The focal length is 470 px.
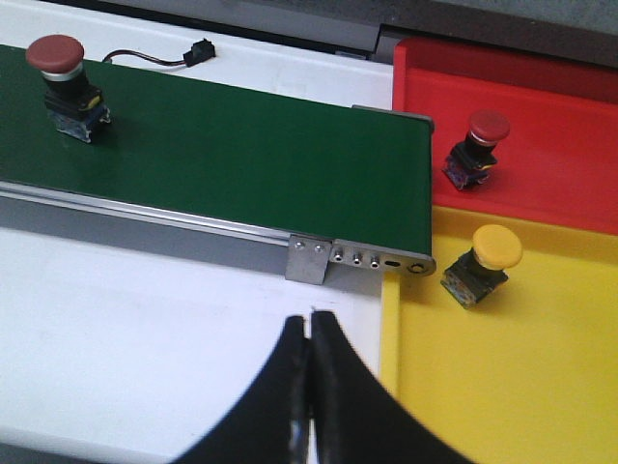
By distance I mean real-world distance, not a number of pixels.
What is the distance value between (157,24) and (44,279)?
1.188ft

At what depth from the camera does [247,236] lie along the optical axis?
14.53 inches

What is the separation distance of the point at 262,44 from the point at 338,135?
0.243m

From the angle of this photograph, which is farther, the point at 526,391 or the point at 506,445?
the point at 526,391

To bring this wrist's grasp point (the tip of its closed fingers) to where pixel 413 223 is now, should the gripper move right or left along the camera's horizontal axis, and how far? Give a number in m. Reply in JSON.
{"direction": "right", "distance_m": 0.082}

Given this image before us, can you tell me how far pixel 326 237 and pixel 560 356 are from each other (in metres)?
0.220

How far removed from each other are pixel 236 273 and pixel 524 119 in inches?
15.23

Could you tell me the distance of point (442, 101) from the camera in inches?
22.29

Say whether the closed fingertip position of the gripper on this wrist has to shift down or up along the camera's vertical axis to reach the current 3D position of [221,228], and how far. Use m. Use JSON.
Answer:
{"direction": "up", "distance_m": 0.026}

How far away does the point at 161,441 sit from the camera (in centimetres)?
33.4

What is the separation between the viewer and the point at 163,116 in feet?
1.365

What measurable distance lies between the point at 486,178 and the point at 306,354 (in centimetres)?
43.3

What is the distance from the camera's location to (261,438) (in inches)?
2.59

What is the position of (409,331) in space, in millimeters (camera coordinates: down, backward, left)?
(92, -397, -87)

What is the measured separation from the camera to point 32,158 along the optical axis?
0.377m

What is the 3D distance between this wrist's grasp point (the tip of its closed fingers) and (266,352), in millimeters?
273

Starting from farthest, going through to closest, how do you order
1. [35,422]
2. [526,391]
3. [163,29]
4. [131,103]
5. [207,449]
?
[163,29]
[131,103]
[526,391]
[35,422]
[207,449]

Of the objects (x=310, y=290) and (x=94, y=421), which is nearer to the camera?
(x=94, y=421)

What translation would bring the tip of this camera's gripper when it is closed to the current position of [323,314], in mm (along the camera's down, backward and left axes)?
(-10, 6, -1)

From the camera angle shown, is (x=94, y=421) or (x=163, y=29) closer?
(x=94, y=421)

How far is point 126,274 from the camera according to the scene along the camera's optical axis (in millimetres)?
406

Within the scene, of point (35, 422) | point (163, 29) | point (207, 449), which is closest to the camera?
point (207, 449)

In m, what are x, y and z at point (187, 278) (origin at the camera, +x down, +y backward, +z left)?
(0.050, -0.408, 0.101)

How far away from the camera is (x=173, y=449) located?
33.2 cm

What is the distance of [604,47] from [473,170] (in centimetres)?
23.0

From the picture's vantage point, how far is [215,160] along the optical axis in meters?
0.394

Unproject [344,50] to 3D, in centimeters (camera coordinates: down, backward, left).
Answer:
(-21.6, -60.8, -4.9)
